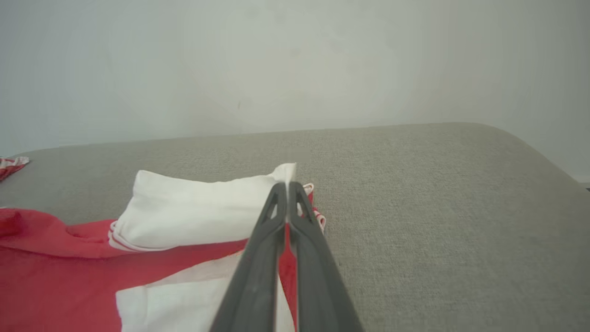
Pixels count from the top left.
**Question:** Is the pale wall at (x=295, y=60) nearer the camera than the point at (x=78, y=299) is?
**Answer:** no

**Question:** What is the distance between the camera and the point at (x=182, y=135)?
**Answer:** 58.2 centimeters

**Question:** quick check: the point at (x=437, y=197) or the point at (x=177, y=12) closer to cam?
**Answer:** the point at (x=437, y=197)

